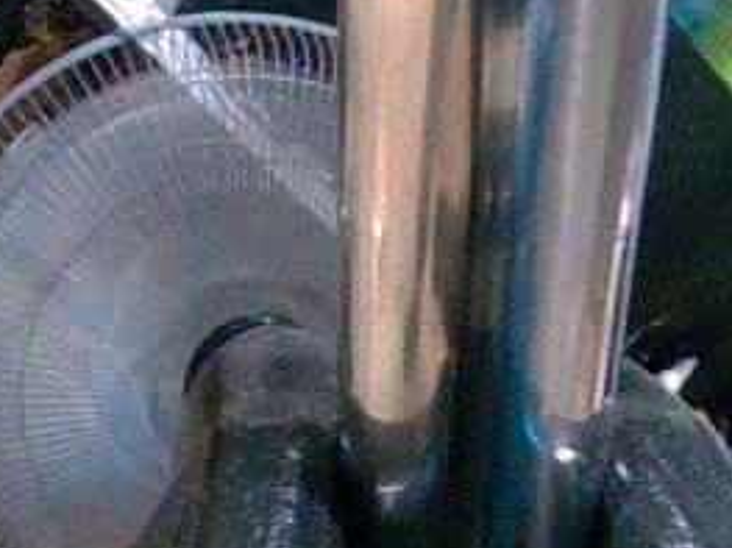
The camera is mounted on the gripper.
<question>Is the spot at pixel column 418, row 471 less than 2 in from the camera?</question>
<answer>No</answer>
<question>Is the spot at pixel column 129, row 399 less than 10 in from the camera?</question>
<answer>No</answer>
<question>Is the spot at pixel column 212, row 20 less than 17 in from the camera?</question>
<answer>No</answer>
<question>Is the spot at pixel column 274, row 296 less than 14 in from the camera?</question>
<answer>No</answer>
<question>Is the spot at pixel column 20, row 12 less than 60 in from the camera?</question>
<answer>Yes</answer>
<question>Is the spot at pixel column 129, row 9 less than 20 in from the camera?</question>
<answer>No</answer>
